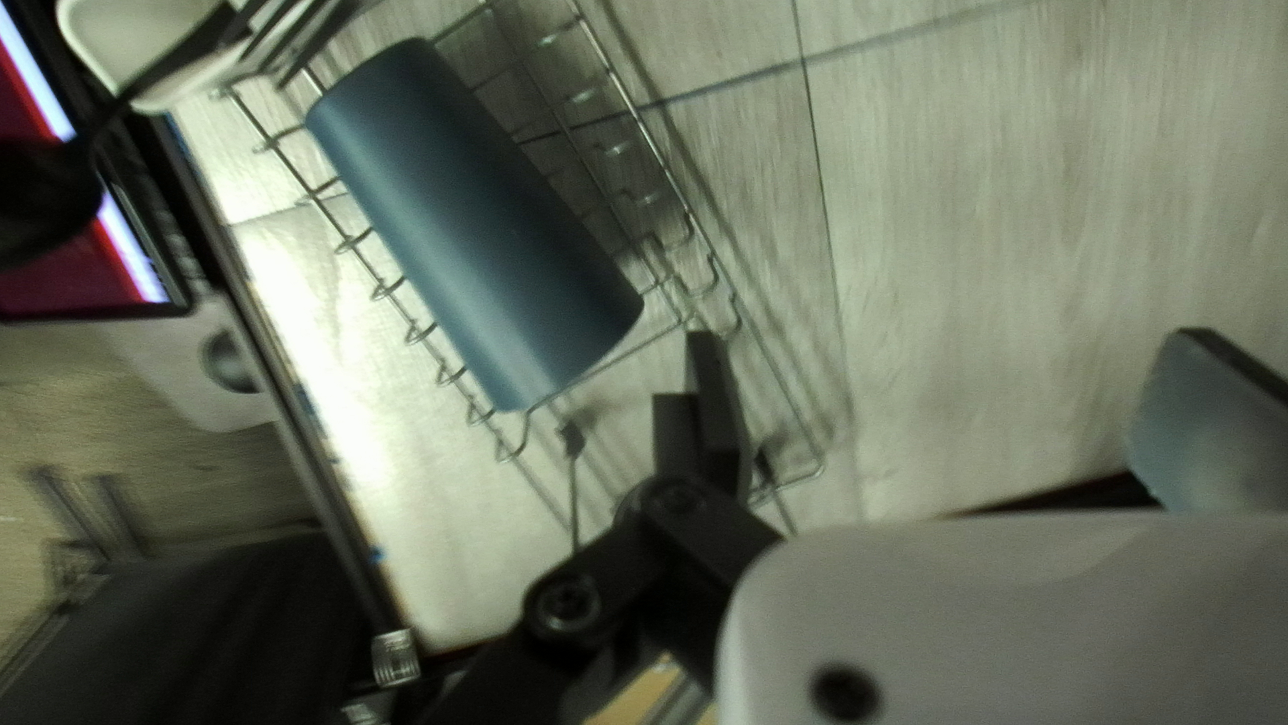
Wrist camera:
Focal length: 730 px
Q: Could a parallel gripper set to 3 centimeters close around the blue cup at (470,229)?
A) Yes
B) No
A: B
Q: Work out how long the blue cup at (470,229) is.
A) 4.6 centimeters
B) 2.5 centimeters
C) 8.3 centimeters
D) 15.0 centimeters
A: D
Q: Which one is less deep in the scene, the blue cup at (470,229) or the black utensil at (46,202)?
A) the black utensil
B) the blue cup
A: A
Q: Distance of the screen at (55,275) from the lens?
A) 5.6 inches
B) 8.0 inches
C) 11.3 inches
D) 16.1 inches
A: D
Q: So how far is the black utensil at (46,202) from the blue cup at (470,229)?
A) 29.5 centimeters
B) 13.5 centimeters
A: B
